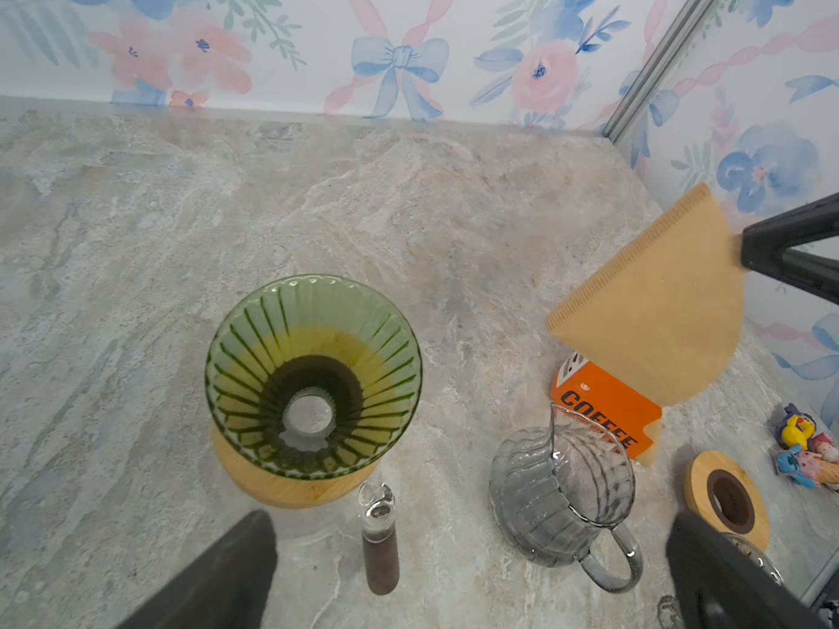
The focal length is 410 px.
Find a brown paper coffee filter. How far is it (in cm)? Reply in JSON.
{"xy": [650, 319], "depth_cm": 21.2}
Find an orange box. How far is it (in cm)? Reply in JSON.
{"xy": [585, 387], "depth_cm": 42.3}
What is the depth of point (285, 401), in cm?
24.5
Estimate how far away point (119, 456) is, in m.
0.293
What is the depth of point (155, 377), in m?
0.328
